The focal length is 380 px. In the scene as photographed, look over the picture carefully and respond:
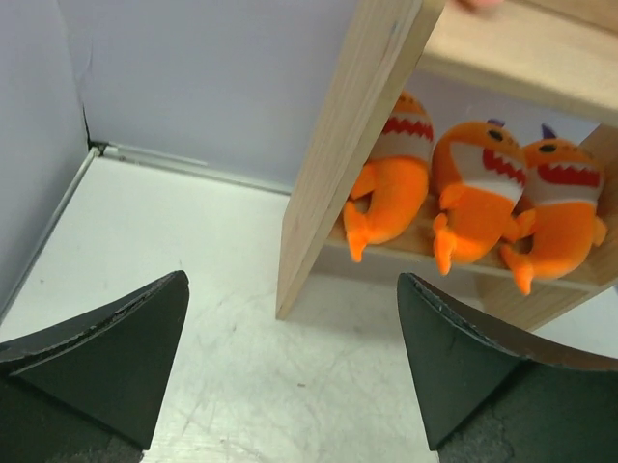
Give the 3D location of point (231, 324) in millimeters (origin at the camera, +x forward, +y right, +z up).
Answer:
(550, -110, -129)

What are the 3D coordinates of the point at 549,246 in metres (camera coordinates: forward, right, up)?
(0.448, 0.290, -0.013)

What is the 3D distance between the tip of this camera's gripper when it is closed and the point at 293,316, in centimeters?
44.7

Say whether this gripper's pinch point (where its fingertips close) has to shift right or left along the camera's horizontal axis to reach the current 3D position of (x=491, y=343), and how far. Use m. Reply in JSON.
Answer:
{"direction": "right", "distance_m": 0.043}

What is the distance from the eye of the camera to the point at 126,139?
69.3 cm

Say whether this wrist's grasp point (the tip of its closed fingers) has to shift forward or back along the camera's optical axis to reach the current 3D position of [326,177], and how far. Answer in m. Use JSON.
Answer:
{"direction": "forward", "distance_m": 0.255}

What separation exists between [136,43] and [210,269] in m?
0.35

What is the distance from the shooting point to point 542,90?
0.901ft

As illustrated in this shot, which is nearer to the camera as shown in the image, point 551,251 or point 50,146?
point 551,251

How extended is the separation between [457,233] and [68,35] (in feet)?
1.98

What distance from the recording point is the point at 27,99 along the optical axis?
484 mm

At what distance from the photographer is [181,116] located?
65.0 cm

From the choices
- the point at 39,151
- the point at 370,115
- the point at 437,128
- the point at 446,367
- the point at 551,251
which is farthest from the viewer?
the point at 437,128

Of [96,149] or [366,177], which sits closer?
[366,177]

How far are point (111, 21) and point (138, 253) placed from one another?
333mm

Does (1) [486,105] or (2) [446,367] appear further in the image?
(1) [486,105]

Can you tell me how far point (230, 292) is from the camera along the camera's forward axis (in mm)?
580

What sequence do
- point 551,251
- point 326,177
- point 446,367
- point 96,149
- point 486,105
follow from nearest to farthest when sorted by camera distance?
point 446,367, point 326,177, point 551,251, point 486,105, point 96,149

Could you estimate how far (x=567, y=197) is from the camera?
456 millimetres

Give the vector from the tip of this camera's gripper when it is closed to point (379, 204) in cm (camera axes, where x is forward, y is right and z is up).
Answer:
(26.4, 8.3, 5.1)

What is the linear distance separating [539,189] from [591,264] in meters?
0.13

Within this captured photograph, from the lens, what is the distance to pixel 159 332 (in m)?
0.12

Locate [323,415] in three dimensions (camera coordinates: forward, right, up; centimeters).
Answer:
(50.8, 2.3, -24.1)

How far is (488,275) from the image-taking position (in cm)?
69.6

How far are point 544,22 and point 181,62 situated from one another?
1.558ft

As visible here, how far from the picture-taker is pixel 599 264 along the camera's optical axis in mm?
491

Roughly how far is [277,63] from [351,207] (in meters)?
0.30
